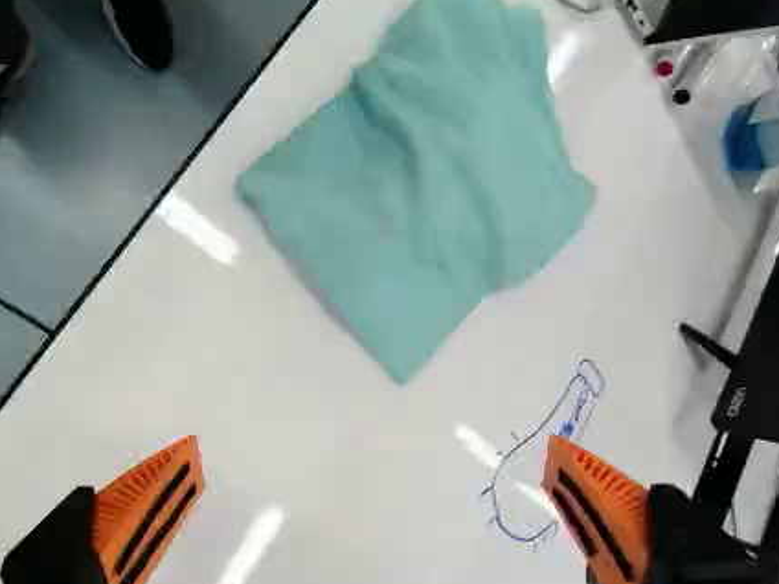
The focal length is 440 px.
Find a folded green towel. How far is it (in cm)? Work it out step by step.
Location: (432, 179)
Endpoints: (351, 75), (536, 271)
Size in pixels = sqrt((536 - 351)^2 + (271 - 75)^2) = 270 px
Real size: about 18.4 cm
Distance from the camera = focal length * real size / size in pixels = 440 * 18.4 / 270 = 30.0 cm
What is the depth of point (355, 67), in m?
0.260
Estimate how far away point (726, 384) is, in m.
0.429
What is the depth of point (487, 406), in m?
0.336
